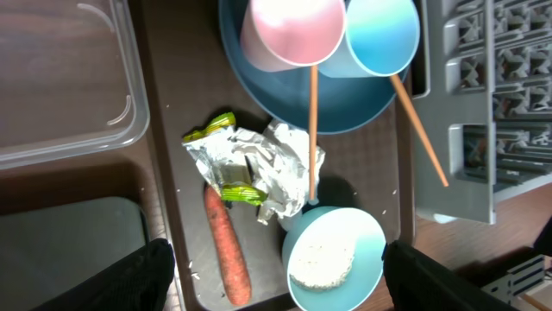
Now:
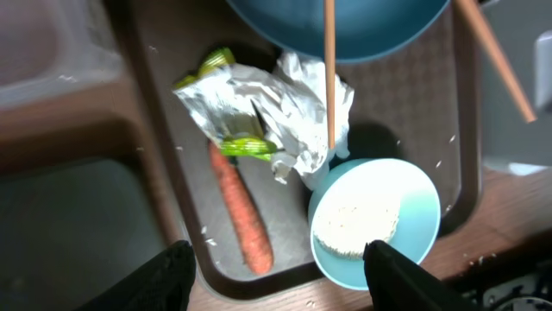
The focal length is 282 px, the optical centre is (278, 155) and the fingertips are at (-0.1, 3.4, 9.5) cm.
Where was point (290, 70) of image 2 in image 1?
[279, 135]
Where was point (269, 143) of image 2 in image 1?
[260, 191]
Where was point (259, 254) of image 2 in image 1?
[240, 287]
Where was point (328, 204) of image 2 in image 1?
[299, 243]
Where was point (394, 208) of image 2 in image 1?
[350, 248]
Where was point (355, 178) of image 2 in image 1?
[325, 223]
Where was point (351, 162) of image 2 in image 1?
[320, 209]
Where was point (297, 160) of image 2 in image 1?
[285, 207]
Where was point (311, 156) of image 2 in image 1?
[291, 203]
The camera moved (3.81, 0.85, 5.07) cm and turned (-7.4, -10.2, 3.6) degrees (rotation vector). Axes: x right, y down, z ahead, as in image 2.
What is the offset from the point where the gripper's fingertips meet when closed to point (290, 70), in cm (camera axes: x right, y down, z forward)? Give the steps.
Match in image 1: (279, 135)
Lens distortion: small
Without the rotation = (279, 135) rotated by (7.4, 10.2, -3.6) degrees = (328, 95)
Shift in x = 328 - 290 = 38 px
Pixels from centre = 328 - 278 = 50 px
Depth = (focal length · move right - pixels from centre · move ahead) / shift = (282 · 3.81 - 50 · 5.07) / 38 = (1074.42 - 253.5) / 38 = 820.92 / 38 = 21.6 cm
Right of the camera = (x - centre x) · depth / focal length = (290 - 278) · 21.6 / 282 = 0.9 cm
Down from the camera = (y - centre y) · depth / focal length = (70 - 155) · 21.6 / 282 = -6.5 cm
From the fingertips = (right, down, depth) - fingertips = (0.9, -6.5, 21.6) - (-0.1, 3.4, 9.5) = (1.0, -9.9, 12.1) cm
Would closing now pinch that exact spot? no
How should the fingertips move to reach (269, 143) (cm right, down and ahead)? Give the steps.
Match in image 1: (260, 191)
Lens distortion: small
Without the rotation = (260, 191) rotated by (7.4, 10.2, -3.6) degrees = (311, 154)
Shift in x = 311 - 269 = 42 px
Pixels from centre = 311 - 278 = 33 px
Depth = (focal length · move right - pixels from centre · move ahead) / shift = (282 · 3.81 - 33 · 5.07) / 42 = (1074.42 - 167.31) / 42 = 907.11 / 42 = 21.6 cm
Right of the camera = (x - centre x) · depth / focal length = (269 - 278) · 21.6 / 282 = -0.7 cm
Down from the camera = (y - centre y) · depth / focal length = (143 - 155) · 21.6 / 282 = -0.9 cm
From the fingertips = (right, down, depth) - fingertips = (-0.7, -0.9, 21.6) - (-0.1, 3.4, 9.5) = (-0.6, -4.3, 12.1) cm
Would closing now pinch that exact spot? no
